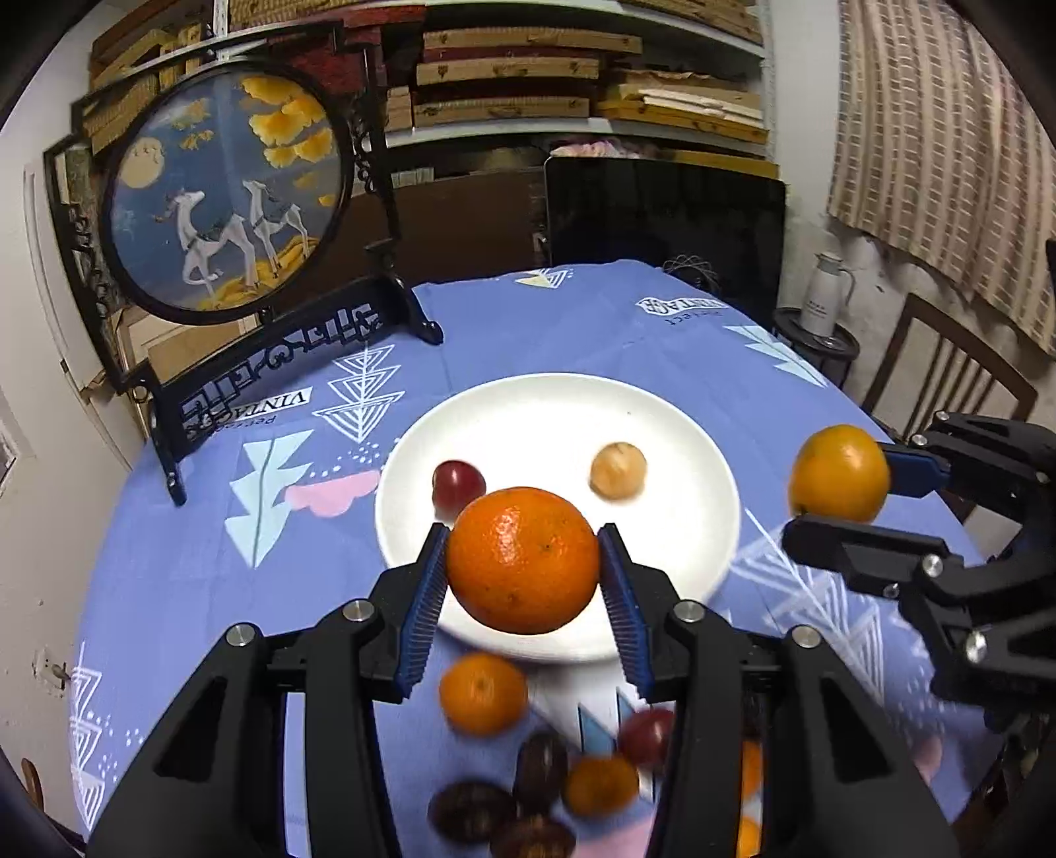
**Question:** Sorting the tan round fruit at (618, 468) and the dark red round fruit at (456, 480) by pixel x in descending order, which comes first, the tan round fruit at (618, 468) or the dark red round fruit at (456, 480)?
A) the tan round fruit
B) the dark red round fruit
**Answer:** A)

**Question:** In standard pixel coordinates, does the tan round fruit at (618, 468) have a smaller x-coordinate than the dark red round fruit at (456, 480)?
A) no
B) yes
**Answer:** A)

